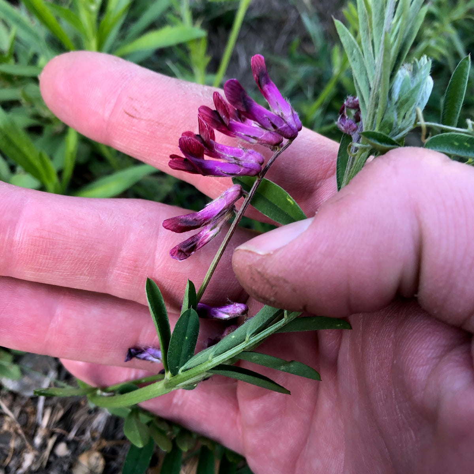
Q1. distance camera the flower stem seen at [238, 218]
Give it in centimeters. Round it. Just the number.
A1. 12

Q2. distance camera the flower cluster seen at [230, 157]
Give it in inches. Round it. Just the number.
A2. 5

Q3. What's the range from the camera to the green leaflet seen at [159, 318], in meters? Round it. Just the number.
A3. 0.12

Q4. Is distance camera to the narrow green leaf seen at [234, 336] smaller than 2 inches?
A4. no

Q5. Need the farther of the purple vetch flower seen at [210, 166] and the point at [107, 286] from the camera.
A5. point at [107, 286]

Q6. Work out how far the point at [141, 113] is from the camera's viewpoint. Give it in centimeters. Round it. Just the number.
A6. 14

